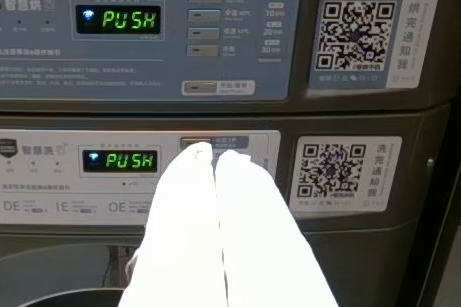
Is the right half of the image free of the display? yes
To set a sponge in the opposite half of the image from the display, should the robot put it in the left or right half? right
